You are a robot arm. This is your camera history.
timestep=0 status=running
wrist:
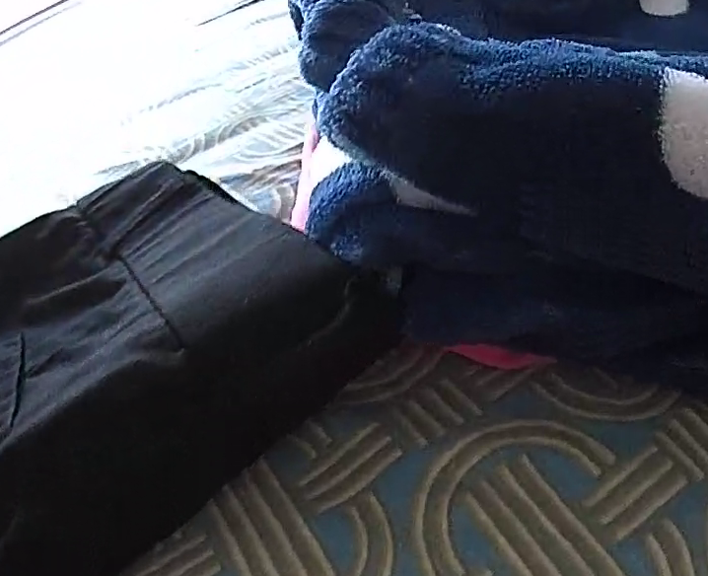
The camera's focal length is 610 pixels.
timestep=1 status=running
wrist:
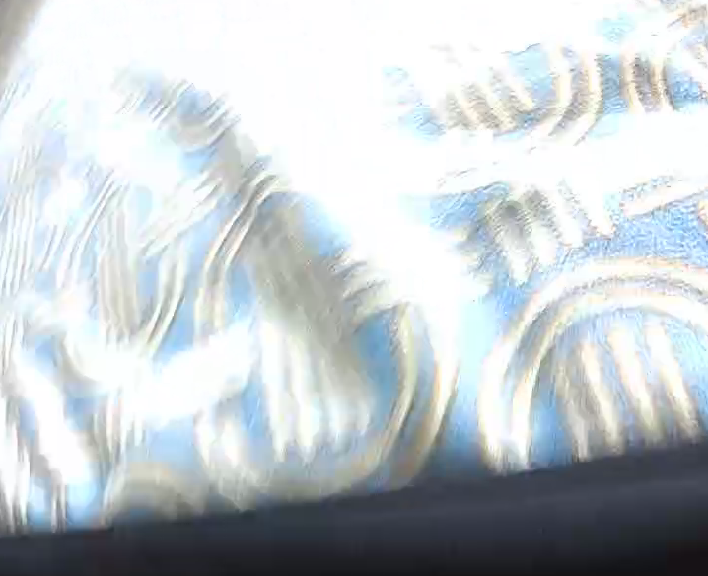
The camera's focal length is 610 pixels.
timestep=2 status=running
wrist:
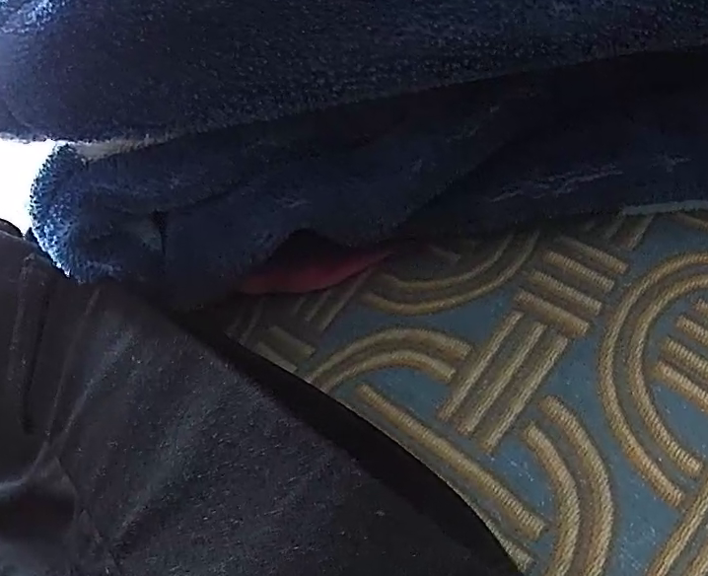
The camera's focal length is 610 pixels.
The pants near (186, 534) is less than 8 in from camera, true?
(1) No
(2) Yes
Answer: (2)
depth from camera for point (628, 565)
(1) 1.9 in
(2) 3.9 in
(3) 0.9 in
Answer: (2)
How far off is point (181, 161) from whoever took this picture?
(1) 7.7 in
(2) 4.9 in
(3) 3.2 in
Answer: (2)
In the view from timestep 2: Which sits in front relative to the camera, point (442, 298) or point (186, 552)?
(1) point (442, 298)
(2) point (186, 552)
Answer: (2)
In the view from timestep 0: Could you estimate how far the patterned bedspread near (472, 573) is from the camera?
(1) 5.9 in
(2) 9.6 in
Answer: (1)
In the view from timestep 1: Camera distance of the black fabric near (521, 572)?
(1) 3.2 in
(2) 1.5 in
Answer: (1)
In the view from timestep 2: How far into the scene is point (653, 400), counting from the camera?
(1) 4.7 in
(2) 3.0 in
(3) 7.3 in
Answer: (1)
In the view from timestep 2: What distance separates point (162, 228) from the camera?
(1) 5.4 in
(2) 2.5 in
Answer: (1)
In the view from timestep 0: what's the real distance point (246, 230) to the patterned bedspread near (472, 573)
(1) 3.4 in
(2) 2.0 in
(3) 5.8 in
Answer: (3)
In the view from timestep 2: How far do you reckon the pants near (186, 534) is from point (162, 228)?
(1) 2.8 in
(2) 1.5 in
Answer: (1)
